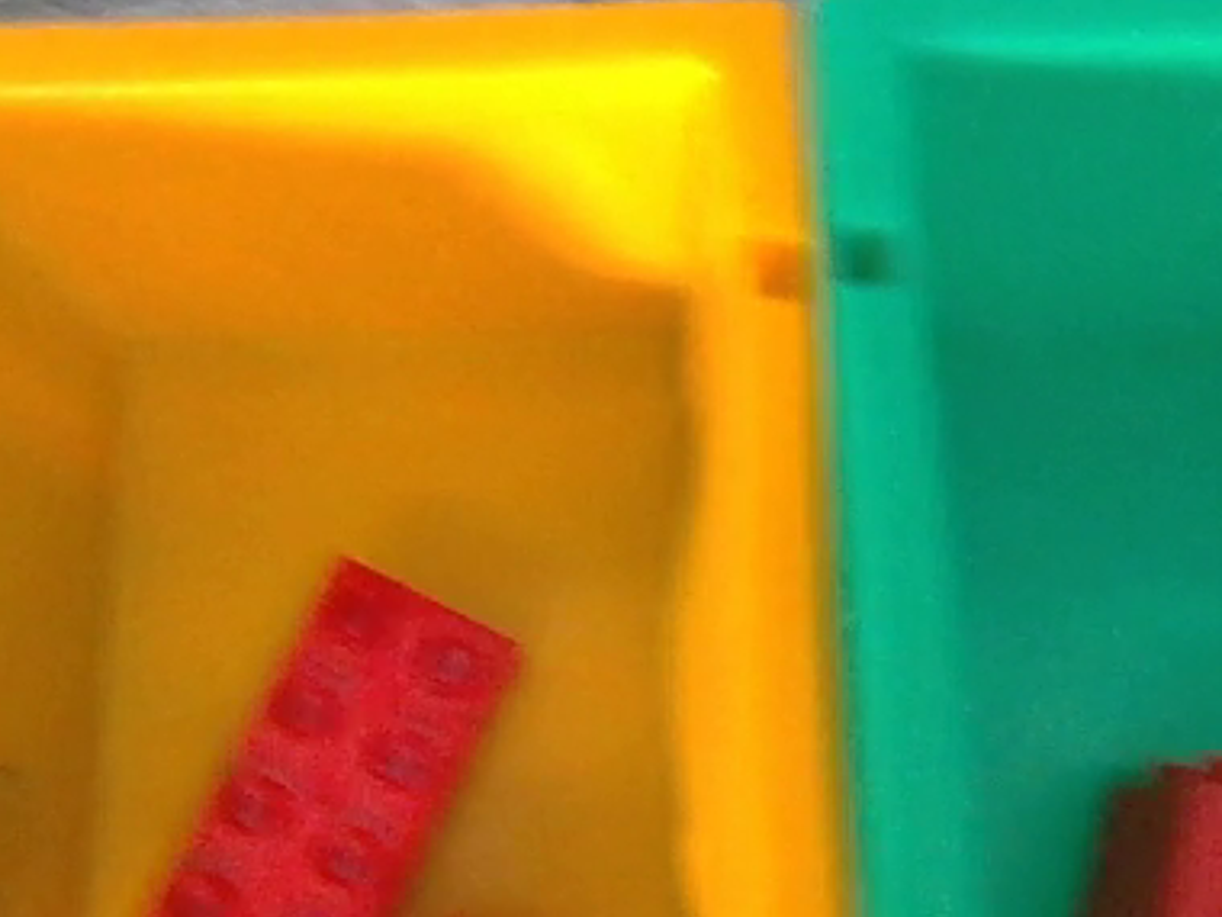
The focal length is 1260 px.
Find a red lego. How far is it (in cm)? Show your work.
Position in the image: (287, 886)
Edge pixels: (247, 746), (423, 840)
Span in the image = sqrt((423 - 247)^2 + (840 - 746)^2) = 200 px
Real span ≈ 3.0 cm
Depth = focal length * real span / span in the image = 1260 * 3.0 / 200 = 18.9 cm
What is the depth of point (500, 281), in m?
0.196
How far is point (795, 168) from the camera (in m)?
0.141
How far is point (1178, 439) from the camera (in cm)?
20.8
